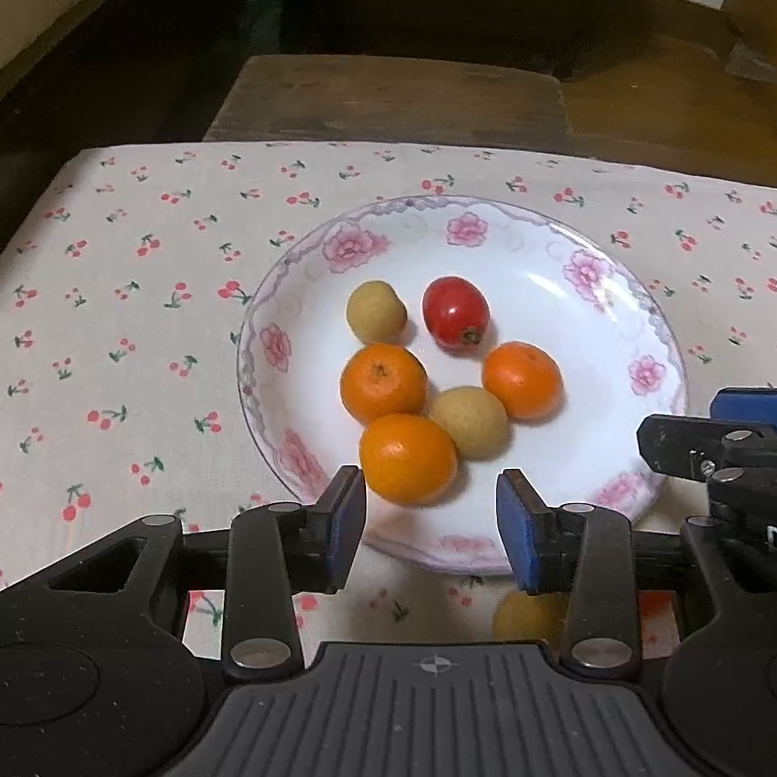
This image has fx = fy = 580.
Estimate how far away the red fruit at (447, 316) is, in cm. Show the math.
True size ≈ 3.0 cm
Edges: (422, 316), (491, 316)
Size in pixels = 491 − 422 = 69 px
Distance = focal length × true size / size in pixels = 580 × 3.0 / 69 = 25.2 cm
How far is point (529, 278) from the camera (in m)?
0.29
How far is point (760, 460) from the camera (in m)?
0.12
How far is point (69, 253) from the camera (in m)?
0.28
